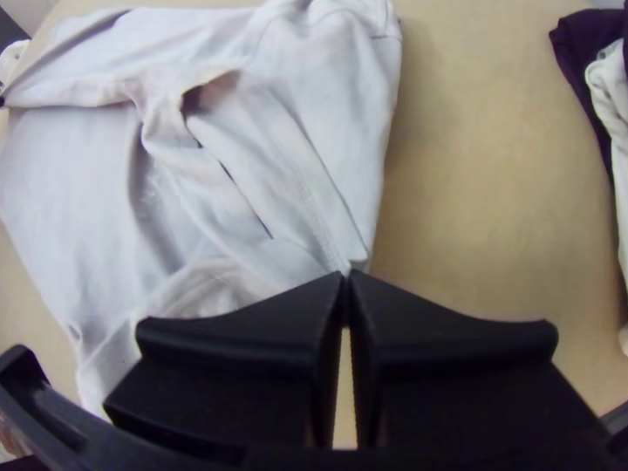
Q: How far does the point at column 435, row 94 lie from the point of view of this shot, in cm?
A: 17.9cm
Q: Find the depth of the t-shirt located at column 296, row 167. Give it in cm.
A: 15.6cm
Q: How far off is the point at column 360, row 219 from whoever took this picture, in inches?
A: 5.6in
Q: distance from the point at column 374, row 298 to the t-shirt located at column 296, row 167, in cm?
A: 10.3cm
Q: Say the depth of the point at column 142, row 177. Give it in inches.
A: 7.6in
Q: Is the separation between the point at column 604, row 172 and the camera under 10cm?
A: no
